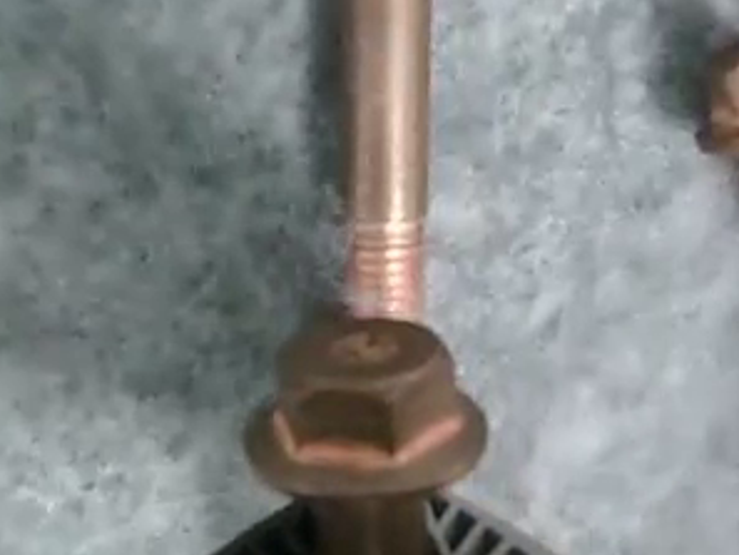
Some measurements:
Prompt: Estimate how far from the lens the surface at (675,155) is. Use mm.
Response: It's about 133mm away.

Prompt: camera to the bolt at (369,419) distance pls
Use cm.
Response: Depth: 10.1cm.

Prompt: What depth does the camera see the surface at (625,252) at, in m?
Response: Somewhere near 0.135m.

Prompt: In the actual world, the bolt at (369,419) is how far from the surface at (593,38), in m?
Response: Estimated: 0.057m.

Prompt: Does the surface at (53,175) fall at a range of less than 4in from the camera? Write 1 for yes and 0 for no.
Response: 0

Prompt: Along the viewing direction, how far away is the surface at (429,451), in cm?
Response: Close to 10.2cm.

